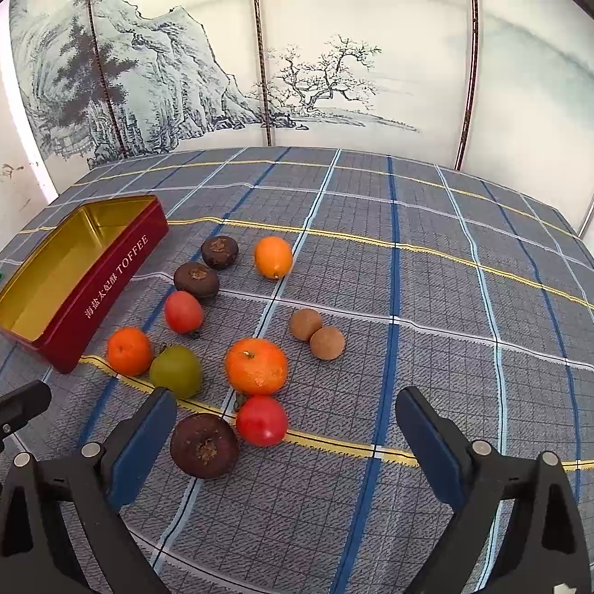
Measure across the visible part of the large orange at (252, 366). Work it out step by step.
Physical span ≈ 4.0 cm
Edges: (225, 366), (287, 366)
Span in the image = 287 − 225 = 62 px
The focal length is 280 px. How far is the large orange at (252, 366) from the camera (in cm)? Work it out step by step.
Distance from the camera = focal length × physical span ÷ span in the image = 280 × 4.0 ÷ 62 = 18.1 cm
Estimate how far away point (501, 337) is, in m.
0.201
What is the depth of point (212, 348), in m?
0.218
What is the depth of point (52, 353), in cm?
18.3
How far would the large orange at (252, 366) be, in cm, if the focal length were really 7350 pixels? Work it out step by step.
Distance from the camera = focal length × physical span ÷ span in the image = 7350 × 4.0 ÷ 62 = 474.2 cm
